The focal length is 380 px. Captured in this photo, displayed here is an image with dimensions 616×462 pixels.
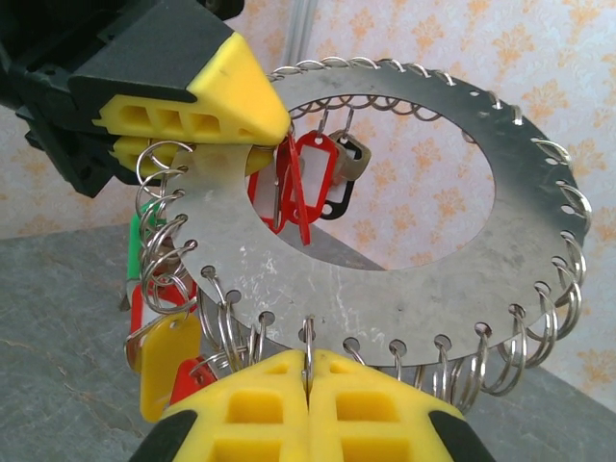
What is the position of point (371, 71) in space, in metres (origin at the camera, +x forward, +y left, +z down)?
(0.168, -0.026, -0.070)

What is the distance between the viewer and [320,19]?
777mm

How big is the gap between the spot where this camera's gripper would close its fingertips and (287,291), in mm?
22

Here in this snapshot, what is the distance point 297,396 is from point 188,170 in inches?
3.61

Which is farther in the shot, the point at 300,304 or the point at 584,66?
the point at 584,66

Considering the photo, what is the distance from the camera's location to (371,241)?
75.3 centimetres

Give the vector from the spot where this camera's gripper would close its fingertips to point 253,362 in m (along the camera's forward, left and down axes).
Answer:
(0.003, 0.015, -0.001)

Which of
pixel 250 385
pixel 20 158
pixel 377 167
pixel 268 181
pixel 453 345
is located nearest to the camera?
pixel 250 385

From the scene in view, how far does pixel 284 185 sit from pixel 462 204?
53.4 cm

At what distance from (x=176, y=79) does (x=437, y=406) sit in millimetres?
114

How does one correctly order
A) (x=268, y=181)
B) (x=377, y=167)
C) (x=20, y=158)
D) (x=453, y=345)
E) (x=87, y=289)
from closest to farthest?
1. (x=453, y=345)
2. (x=268, y=181)
3. (x=87, y=289)
4. (x=20, y=158)
5. (x=377, y=167)

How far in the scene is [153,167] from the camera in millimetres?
145

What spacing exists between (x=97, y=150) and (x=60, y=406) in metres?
0.301

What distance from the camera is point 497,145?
143mm

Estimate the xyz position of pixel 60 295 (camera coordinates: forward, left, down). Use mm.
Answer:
(457, 309, 83)

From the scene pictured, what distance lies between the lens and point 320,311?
101 mm

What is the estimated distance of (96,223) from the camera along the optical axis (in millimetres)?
688

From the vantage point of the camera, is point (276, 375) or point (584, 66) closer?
point (276, 375)

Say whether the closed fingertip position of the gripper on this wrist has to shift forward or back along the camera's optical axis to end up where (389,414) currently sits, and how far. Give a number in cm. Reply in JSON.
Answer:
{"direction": "back", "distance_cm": 2.5}

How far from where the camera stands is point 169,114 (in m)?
0.128

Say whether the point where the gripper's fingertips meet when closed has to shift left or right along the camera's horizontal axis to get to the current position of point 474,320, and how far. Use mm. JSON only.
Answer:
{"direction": "right", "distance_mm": 44}

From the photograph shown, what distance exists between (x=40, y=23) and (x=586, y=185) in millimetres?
591

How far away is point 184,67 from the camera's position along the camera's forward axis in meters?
0.121

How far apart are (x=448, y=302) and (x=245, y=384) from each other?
0.060 metres

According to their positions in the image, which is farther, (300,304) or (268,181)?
(268,181)

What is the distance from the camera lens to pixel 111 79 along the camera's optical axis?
115 mm

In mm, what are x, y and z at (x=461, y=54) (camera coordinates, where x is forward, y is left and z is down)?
(591, -237, -275)
